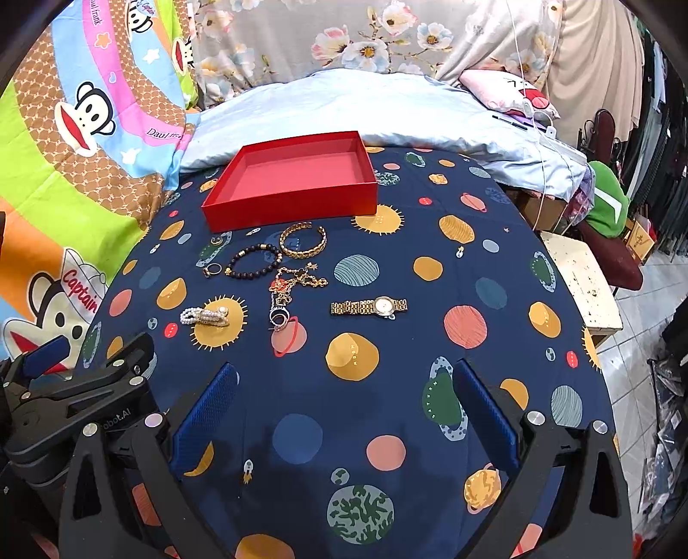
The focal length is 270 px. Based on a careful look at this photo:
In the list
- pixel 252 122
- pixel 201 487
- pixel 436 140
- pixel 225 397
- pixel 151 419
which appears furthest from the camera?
pixel 252 122

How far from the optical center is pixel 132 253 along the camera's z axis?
36.0 cm

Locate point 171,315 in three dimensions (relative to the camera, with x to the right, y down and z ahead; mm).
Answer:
(-209, 32, 270)

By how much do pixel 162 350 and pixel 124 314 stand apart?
4.35 inches

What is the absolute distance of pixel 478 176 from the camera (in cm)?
44.5

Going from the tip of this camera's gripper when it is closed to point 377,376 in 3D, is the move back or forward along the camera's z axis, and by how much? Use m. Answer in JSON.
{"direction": "forward", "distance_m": 0.092}

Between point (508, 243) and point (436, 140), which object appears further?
point (436, 140)

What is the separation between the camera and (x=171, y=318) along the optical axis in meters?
0.267

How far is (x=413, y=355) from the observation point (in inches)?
9.08

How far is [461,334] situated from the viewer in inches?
9.42

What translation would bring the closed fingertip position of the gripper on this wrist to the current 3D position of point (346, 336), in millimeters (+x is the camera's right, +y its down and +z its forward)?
(0, 8, 118)

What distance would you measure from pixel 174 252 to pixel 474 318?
0.410 m

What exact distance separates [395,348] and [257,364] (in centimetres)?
12.8

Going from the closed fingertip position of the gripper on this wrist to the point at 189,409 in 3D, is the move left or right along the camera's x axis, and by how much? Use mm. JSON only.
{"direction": "left", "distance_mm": 55}

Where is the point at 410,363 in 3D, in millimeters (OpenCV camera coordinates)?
(58, 66, 226)

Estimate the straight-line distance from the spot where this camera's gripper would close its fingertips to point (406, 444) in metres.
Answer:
0.111

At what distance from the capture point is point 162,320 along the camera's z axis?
0.266 metres

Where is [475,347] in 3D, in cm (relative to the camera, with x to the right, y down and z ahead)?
(12.5, 5.5, 23.0)

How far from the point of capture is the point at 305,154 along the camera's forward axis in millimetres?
497

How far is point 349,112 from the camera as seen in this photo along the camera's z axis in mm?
613

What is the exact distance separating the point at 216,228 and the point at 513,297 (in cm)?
40.2

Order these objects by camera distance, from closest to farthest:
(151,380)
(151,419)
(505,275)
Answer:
(151,419), (151,380), (505,275)

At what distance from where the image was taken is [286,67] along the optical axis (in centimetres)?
90.8

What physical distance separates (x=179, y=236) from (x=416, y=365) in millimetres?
391

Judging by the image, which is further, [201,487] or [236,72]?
[236,72]

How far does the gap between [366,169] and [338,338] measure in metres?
0.277

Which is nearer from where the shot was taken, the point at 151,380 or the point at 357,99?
the point at 151,380
